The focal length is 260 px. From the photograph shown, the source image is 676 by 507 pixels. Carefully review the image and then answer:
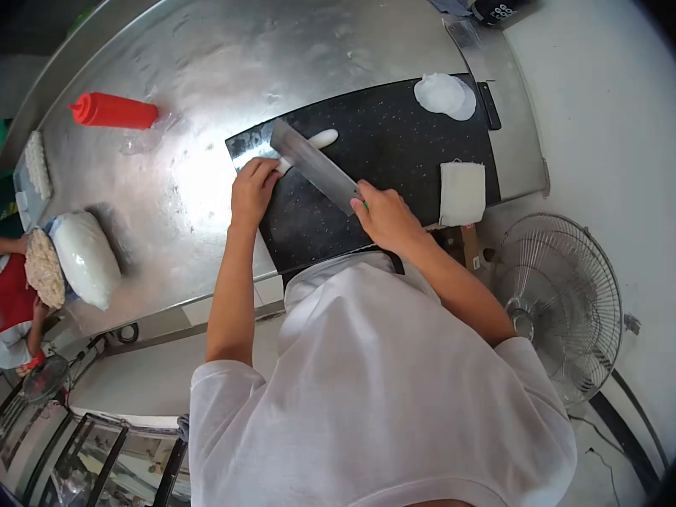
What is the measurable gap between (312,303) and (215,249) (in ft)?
0.942

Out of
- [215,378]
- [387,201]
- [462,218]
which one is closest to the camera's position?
[215,378]

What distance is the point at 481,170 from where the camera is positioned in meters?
0.492

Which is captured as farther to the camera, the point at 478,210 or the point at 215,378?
the point at 478,210

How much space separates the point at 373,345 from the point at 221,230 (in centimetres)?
43.1

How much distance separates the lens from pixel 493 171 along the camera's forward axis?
0.502 m

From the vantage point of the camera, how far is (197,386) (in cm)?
27.6

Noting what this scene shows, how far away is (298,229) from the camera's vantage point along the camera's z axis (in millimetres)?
523

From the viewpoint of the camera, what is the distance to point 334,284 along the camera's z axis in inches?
17.09

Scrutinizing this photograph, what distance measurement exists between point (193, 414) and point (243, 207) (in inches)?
13.13

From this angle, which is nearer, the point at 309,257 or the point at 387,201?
the point at 387,201

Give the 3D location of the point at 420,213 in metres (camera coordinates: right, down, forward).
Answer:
(0.174, -0.086, 0.527)

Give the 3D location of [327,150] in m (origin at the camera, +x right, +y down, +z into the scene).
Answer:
(-0.019, -0.197, 0.470)

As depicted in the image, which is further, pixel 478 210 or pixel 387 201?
pixel 478 210

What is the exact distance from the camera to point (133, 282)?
0.548 meters

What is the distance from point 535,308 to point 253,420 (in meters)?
0.559

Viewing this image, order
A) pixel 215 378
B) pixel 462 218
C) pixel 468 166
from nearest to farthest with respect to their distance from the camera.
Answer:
1. pixel 215 378
2. pixel 468 166
3. pixel 462 218

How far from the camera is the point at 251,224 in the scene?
0.432 m

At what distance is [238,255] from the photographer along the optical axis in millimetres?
417

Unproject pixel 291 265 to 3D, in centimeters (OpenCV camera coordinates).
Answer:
(-10.0, 2.7, 55.5)

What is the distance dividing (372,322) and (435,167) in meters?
0.367

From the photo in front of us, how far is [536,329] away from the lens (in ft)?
1.443

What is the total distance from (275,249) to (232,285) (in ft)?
0.523
